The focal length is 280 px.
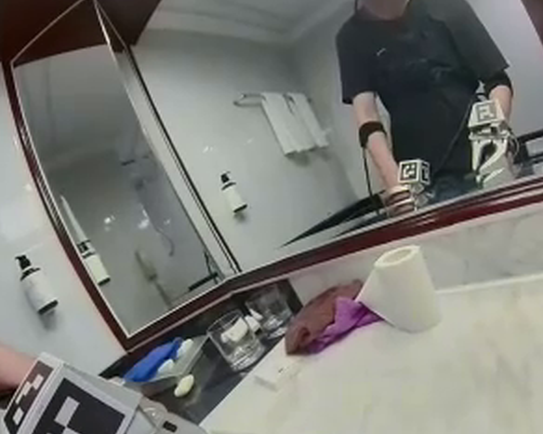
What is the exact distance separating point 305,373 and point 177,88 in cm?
131.4

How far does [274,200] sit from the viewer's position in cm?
142.9

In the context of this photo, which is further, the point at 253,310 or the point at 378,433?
the point at 253,310

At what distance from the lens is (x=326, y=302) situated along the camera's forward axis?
439mm

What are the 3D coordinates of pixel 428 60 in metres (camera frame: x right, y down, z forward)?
(0.475, -0.547, 0.823)

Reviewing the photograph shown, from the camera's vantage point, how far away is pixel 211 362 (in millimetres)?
606

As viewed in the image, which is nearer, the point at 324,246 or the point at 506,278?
the point at 506,278

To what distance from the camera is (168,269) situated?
210.4 cm

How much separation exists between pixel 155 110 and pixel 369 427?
128.1cm

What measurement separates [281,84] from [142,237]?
4.570 feet

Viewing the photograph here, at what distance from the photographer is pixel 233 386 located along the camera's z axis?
17.06 inches

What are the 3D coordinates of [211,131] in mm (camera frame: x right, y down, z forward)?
(-274, -385, 1323)

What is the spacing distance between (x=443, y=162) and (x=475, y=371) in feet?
2.750

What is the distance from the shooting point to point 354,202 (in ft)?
6.437

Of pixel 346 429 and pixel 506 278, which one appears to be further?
pixel 506 278

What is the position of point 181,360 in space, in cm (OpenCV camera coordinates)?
(-22.9, 32.4, 61.5)

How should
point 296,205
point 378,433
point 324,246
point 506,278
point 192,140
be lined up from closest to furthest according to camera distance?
1. point 378,433
2. point 506,278
3. point 324,246
4. point 192,140
5. point 296,205

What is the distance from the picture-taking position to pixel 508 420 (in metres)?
0.124

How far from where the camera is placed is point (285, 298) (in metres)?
0.612

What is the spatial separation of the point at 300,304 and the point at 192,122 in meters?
0.994

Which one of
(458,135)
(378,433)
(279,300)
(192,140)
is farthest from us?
(192,140)

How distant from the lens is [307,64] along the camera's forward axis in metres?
1.965

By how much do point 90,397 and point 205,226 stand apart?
39.70 inches
